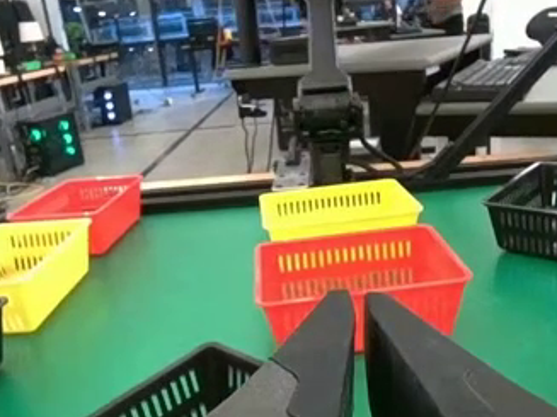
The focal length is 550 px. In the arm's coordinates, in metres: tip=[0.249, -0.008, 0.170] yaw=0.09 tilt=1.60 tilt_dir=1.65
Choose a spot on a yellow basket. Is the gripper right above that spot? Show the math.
Yellow basket: at (29, 276)
Spot straight below the gripper: below the image
Offset right in the image ≈ -0.256 m
Offset up in the image ≈ 0.332 m
Image right, in the arm's axes = (cos(yaw), sin(yaw)) = (cos(0.09), sin(0.09)) = (0.996, 0.090)
Image up, in the arm's axes = (-sin(yaw), cos(yaw)) = (-0.090, 0.996)
Move = offset right × image right + offset up × image up = -0.256 × (0.996, 0.090) + 0.332 × (-0.090, 0.996) = (-0.285, 0.308) m
Goal = tip + move = (0.249, -0.008) + (-0.285, 0.308) = (-0.036, 0.300) m
Distance to move = √((-0.285)² + 0.308²) = 0.420 m
Lined up (within 0.02 m)? 0.420 ≥ 0.02, so no
